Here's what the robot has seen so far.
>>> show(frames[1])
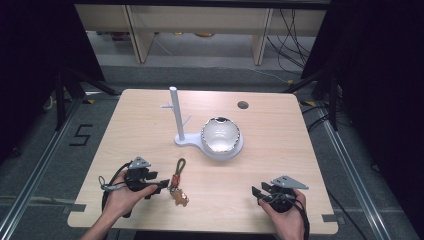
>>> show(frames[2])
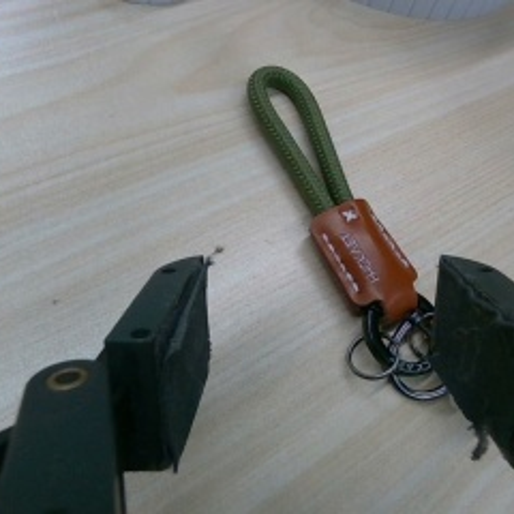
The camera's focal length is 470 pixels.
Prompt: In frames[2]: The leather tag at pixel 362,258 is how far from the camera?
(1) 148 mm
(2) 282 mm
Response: (1)

